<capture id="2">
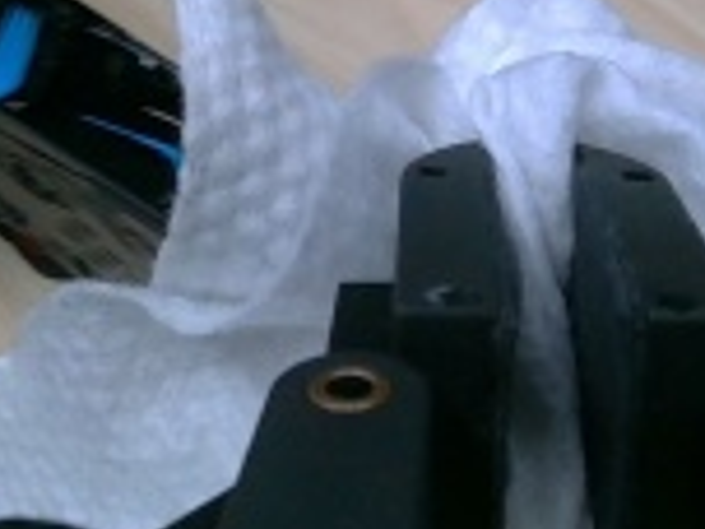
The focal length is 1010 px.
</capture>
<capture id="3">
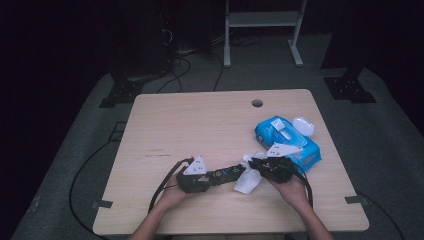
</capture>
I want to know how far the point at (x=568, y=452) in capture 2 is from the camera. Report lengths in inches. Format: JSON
{"answer_in": 3.5}

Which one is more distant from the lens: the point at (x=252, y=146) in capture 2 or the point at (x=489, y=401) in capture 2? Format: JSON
{"answer": "point at (x=252, y=146) in capture 2"}

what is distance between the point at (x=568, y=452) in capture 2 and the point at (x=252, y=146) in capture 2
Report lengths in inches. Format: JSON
{"answer_in": 1.9}

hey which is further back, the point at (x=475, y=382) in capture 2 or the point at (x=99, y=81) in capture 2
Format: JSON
{"answer": "point at (x=99, y=81) in capture 2"}

